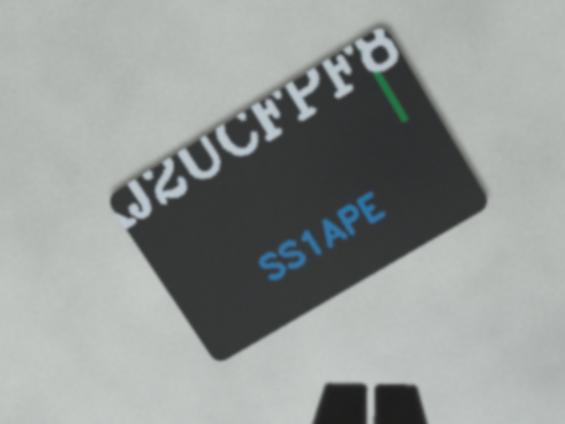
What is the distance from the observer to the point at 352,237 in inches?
8.99

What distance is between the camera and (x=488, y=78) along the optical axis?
0.217m

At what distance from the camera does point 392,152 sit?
22.3 cm

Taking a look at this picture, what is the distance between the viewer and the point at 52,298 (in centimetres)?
24.3

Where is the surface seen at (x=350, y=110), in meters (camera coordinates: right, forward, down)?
(0.017, 0.222, -0.026)

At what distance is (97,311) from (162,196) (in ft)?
0.122

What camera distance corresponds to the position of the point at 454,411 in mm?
235

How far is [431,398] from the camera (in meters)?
0.235

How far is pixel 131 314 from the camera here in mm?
241

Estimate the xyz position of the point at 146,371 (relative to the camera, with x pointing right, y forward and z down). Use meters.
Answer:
(-0.037, 0.244, 0.044)

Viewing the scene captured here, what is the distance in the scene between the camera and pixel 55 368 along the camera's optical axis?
0.810 ft

